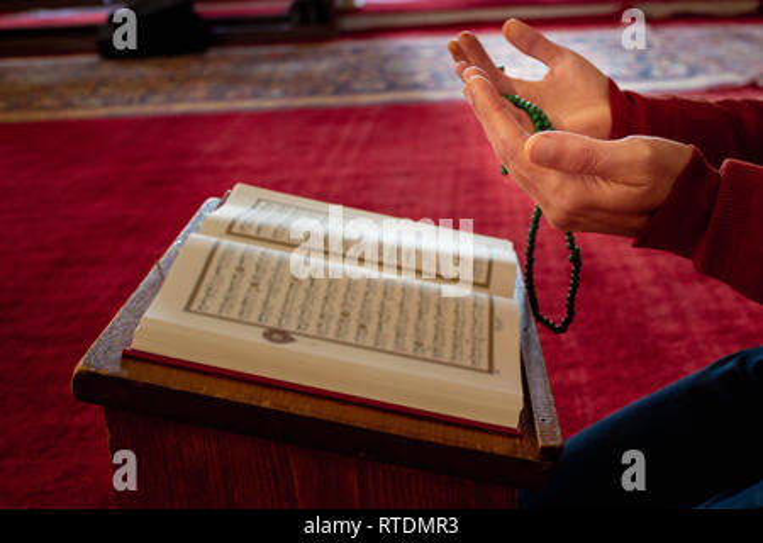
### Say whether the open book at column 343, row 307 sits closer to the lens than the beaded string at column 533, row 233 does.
yes

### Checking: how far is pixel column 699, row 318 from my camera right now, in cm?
110.1 centimeters

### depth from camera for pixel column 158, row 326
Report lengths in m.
0.573 meters

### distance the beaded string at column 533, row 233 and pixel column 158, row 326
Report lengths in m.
0.308 meters

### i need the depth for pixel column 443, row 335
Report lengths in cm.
59.6 centimeters

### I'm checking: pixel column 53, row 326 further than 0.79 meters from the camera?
yes

